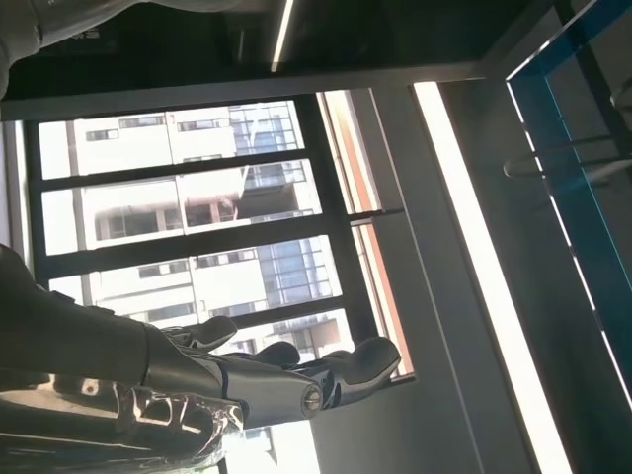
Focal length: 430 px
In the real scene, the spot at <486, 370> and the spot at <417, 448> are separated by 64 cm, point to point.
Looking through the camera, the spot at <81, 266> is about 259 cm away.
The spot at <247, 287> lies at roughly 281 cm from the camera.
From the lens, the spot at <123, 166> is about 281 cm away.
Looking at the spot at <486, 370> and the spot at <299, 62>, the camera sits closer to the spot at <299, 62>.
